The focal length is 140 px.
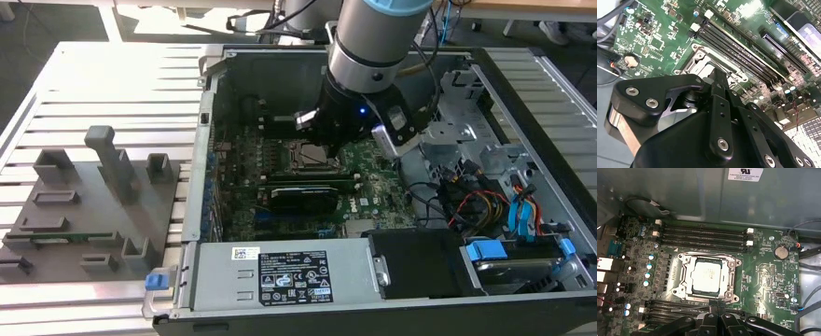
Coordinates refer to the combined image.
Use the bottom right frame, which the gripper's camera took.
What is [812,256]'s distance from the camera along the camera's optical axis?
0.792 ft

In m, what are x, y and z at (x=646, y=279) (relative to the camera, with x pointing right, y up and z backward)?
(-0.100, -0.042, -0.223)

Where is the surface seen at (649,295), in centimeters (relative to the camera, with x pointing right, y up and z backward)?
(-9.5, -6.7, -21.8)

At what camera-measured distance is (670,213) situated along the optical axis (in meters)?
0.23

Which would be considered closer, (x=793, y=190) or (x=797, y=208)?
(x=793, y=190)

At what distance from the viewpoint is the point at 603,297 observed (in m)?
0.20

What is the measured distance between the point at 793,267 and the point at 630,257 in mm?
270

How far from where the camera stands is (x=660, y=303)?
213 millimetres

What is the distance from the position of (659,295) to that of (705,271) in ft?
0.27

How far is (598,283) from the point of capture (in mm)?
208

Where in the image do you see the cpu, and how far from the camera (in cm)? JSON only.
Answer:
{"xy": [706, 275], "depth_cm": 21.5}

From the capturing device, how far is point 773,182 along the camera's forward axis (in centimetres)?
13.7

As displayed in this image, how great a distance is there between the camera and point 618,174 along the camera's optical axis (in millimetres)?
154

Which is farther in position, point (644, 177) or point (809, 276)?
point (809, 276)

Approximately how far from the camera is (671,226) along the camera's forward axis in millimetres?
239

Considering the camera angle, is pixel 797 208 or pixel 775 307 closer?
pixel 797 208

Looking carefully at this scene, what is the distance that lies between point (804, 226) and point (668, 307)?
0.25m

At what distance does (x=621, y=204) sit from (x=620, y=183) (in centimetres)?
4.3
